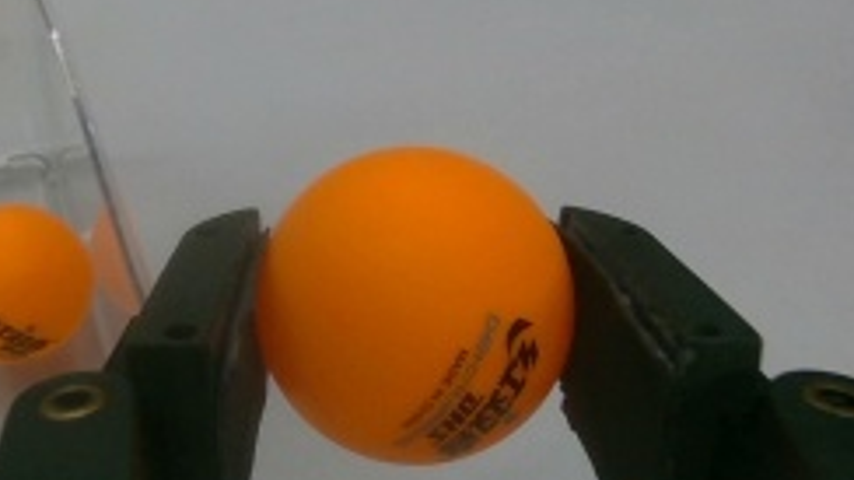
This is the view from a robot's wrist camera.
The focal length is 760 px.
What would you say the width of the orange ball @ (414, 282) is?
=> Approx. 0.033m.
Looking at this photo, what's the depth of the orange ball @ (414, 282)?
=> Approx. 0.070m.
